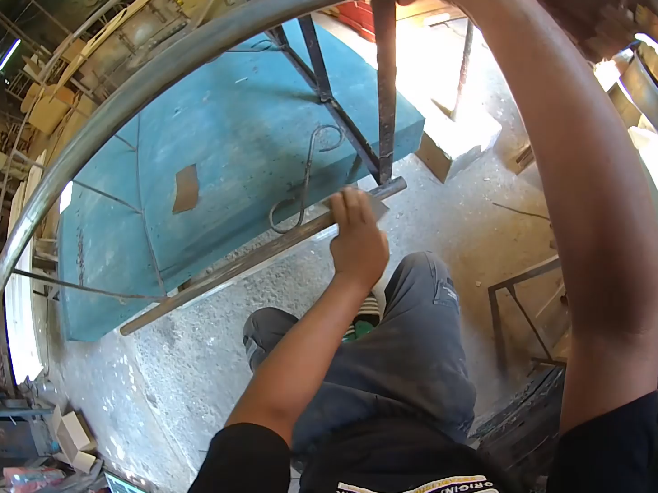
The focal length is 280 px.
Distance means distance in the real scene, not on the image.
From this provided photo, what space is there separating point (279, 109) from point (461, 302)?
0.939 meters

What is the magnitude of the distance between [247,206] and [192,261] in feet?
0.686

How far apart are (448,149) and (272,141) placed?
71.8 centimetres

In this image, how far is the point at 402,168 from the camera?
1.188 metres

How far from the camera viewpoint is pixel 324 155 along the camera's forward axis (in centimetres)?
54.5

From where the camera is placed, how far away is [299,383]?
1.073ft

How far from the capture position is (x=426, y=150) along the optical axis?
1.096 metres

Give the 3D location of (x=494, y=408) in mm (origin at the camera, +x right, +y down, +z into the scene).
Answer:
(674, 631, 816)

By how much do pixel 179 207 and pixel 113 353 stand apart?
63.90 inches

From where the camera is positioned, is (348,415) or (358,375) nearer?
(348,415)

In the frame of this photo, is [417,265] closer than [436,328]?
No

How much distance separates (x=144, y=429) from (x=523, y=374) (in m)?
2.108

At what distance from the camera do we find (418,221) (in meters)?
1.115

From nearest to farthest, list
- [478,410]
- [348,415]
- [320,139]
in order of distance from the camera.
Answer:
[348,415] → [320,139] → [478,410]

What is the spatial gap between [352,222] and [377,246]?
0.058 m

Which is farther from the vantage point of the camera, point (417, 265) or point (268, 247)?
point (417, 265)

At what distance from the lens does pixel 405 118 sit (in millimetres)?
525

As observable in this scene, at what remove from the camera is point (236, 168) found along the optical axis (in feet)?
1.833

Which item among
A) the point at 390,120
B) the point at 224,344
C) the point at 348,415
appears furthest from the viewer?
the point at 224,344

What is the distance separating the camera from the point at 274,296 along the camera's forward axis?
1.137 metres

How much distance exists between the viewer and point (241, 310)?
1148 millimetres

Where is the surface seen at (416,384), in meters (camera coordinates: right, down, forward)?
(0.165, 0.252, 0.446)

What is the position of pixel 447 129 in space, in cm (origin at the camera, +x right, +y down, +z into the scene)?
(47.7, -46.8, 96.4)
